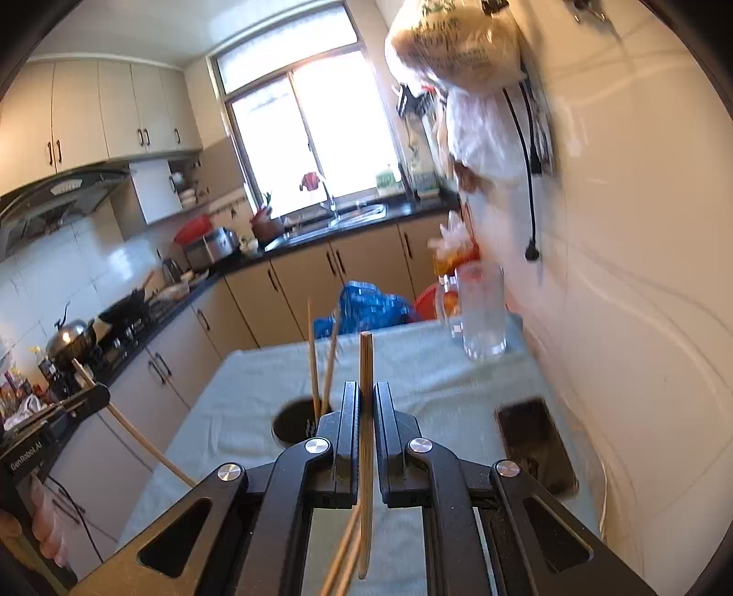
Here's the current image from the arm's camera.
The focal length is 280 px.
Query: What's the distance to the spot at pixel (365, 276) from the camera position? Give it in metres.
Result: 1.52m
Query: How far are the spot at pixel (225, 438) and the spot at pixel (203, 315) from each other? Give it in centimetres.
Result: 114cm
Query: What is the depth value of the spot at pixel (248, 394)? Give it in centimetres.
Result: 55cm
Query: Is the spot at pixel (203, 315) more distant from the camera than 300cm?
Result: no
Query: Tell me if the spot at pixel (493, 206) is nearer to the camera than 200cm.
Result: yes
